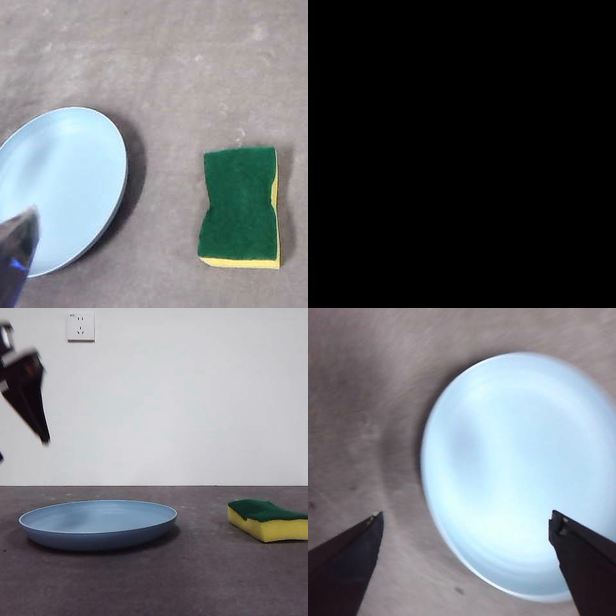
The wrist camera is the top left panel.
teleop here, will the sponge near x=240, y=207 fit between the pads at 10 centimetres open?
Answer:
yes
how far away is the sponge near x=240, y=207 from the camera in this shot
Answer in cm. Round it.
Answer:
35 centimetres
Before I go further, how long is the sponge near x=240, y=207? Answer in cm. Round it.
Answer:
10 centimetres
How far is the plate near x=51, y=189 away from the sponge near x=240, y=207? Answer in cm. Round it.
Answer:
23 centimetres
